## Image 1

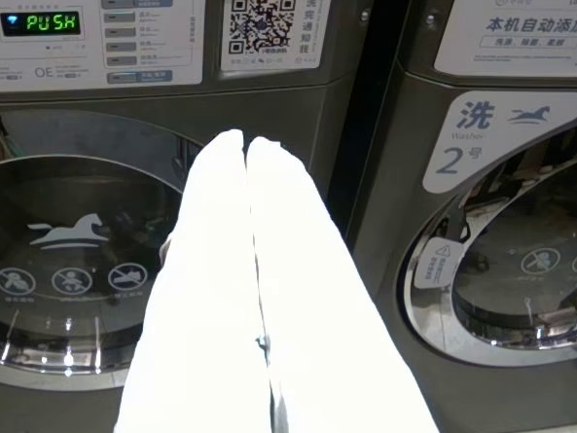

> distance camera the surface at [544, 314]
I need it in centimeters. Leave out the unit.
108.0
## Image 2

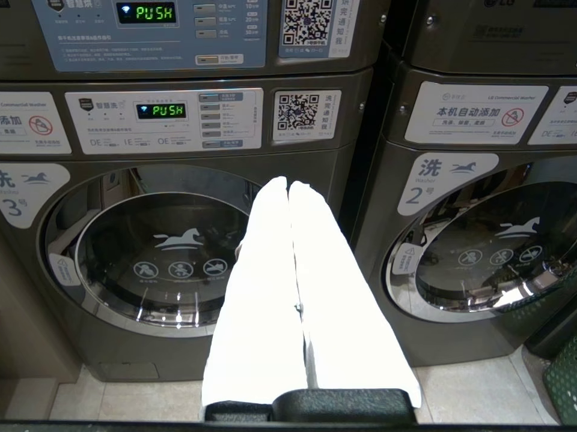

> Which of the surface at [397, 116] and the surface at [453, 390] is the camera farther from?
surface at [453, 390]
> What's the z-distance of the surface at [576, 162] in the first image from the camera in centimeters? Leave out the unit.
82.9
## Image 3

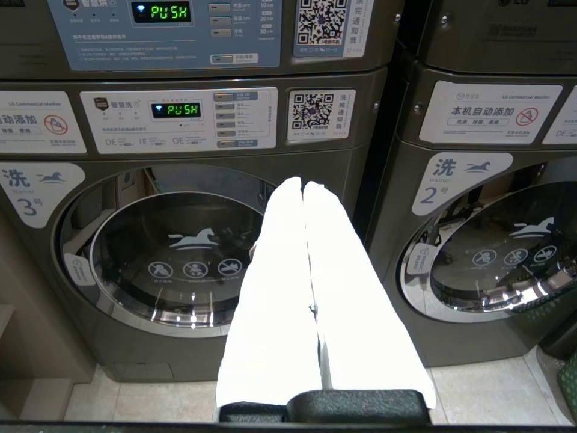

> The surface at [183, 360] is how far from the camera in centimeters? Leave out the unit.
110.4
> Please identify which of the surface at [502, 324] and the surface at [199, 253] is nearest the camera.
surface at [199, 253]
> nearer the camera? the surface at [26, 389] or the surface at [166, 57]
surface at [166, 57]
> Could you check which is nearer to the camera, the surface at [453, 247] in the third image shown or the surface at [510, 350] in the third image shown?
surface at [453, 247] in the third image shown
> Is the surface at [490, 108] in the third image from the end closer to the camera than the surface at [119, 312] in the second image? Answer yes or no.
yes
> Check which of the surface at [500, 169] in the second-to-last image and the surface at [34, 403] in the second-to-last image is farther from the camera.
surface at [34, 403] in the second-to-last image
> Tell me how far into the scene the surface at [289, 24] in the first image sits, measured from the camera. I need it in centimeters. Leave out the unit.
61.3
